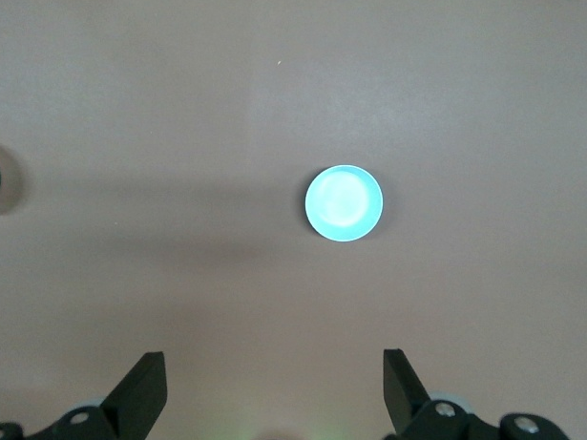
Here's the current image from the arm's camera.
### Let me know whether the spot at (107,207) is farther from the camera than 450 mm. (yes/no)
Yes

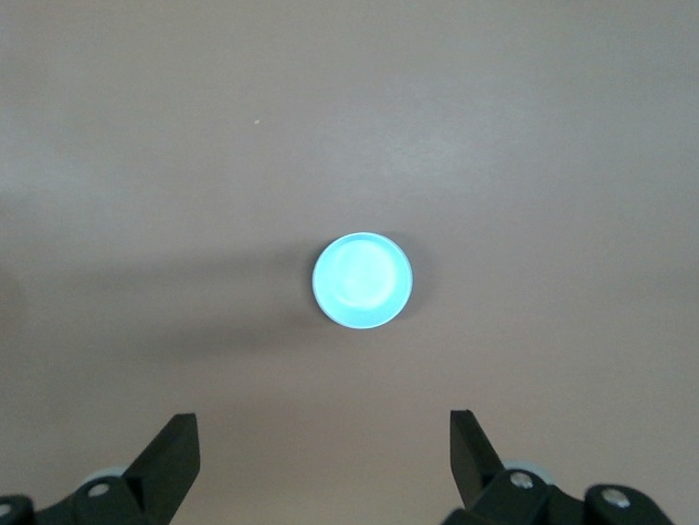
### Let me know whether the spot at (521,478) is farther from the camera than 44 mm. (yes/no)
Yes

